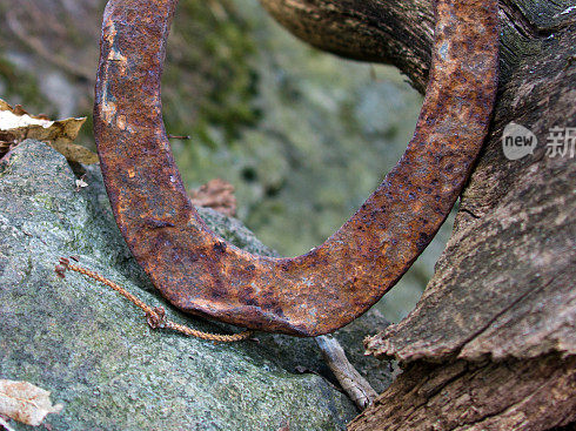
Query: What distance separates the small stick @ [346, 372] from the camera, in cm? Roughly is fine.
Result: Estimated at 39 centimetres.
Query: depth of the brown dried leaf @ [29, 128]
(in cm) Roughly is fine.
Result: About 40 centimetres from the camera.
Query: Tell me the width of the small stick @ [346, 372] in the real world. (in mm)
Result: 7 millimetres, roughly.
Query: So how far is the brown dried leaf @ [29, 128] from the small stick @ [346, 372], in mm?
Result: Straight line: 125 millimetres.
